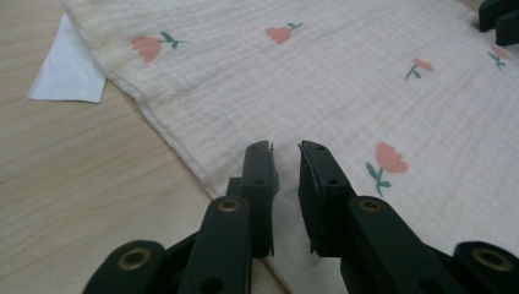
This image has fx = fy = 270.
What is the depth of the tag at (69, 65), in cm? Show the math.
True size ≈ 3.3 cm
Edges: (46, 55), (105, 81)
Size in pixels = sqrt((105 - 46)^2 + (81 - 55)^2) = 64 px
Depth = focal length * true size / size in pixels = 270 * 3.3 / 64 = 13.9 cm
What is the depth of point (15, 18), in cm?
14.1
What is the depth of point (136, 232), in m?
0.10
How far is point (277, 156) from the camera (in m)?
0.11
